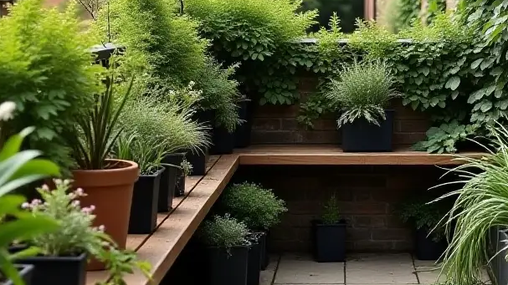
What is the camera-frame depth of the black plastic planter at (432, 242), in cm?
628.1
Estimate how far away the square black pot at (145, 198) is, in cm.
381.8
